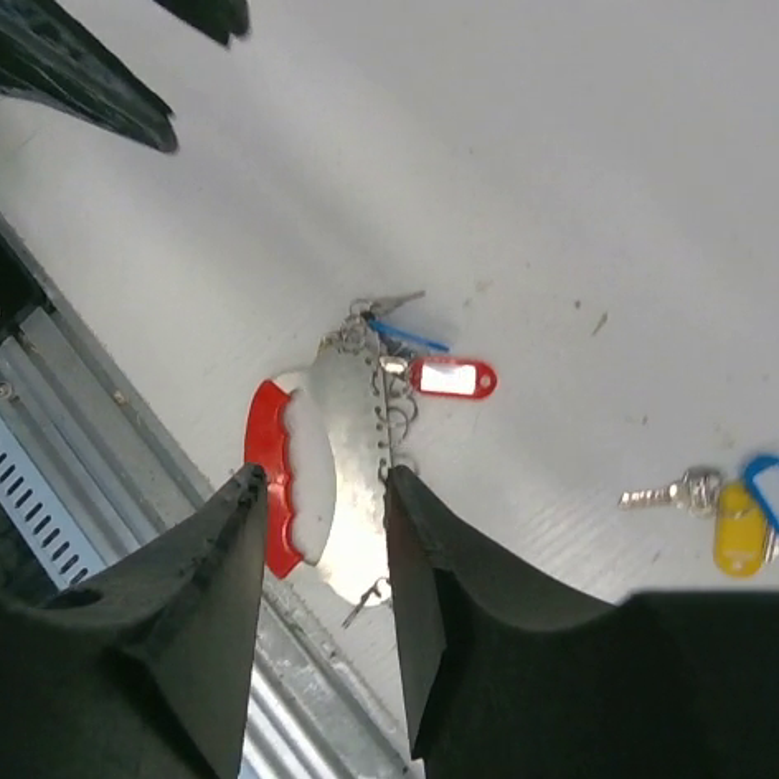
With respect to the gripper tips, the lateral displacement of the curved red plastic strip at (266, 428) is 39 mm to the left.
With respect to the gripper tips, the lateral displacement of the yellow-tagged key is 210 mm to the right.
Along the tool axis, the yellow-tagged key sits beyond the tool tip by 73 mm.
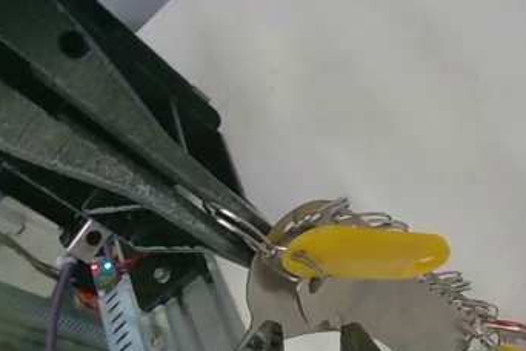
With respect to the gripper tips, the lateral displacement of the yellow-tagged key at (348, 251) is 9 mm to the right.
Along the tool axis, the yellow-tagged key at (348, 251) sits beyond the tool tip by 17 mm.
